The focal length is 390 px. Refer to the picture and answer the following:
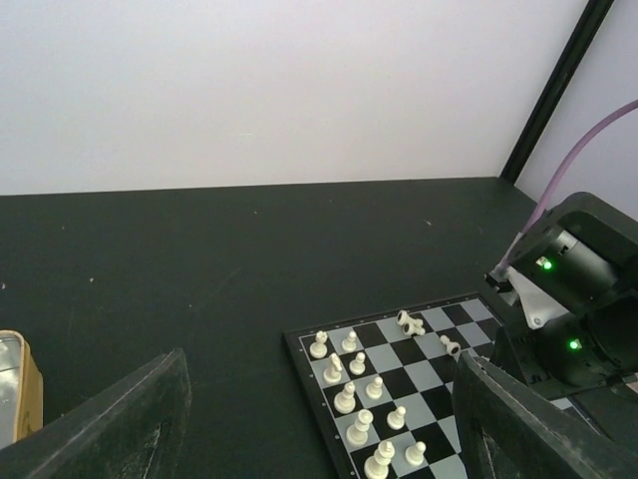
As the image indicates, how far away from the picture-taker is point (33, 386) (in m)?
0.323

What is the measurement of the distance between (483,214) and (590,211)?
51.7 centimetres

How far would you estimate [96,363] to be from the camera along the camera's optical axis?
37.4 centimetres

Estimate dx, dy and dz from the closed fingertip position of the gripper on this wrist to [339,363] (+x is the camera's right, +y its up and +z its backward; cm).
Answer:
(1.8, -8.3, -27.7)

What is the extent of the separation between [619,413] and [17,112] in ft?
2.735

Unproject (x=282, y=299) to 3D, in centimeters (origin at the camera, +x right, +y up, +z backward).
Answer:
(-4.6, -7.1, -48.1)

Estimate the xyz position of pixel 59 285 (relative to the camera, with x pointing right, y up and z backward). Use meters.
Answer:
(-0.297, -0.050, -0.440)

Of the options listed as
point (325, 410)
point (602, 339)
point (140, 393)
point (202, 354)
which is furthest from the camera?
point (202, 354)

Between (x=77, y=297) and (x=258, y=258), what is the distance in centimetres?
21.7

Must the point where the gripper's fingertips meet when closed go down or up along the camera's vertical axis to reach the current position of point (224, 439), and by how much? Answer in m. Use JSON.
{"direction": "down", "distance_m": 0.139}

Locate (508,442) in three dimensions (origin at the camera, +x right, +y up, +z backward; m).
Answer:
(0.034, -0.036, -0.069)

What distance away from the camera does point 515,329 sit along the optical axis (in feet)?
1.094

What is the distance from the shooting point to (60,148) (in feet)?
1.866

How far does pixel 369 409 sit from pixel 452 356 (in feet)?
0.410

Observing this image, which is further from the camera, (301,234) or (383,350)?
(301,234)

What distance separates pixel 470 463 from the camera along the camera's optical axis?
0.277 feet

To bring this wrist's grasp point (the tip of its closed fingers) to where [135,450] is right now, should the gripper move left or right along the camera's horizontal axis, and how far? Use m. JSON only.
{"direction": "left", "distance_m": 0.035}

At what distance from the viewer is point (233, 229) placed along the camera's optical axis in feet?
1.893

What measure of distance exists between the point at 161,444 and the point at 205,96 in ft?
1.957

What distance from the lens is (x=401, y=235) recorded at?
63.8 cm

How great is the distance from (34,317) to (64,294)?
3.7 centimetres

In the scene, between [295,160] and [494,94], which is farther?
[494,94]

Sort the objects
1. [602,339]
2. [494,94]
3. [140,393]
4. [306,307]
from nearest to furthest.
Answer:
1. [140,393]
2. [602,339]
3. [306,307]
4. [494,94]

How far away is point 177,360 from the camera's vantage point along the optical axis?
0.089m

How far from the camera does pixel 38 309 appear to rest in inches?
16.17

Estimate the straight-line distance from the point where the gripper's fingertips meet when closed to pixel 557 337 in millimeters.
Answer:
281

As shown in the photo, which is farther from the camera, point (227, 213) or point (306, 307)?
point (227, 213)
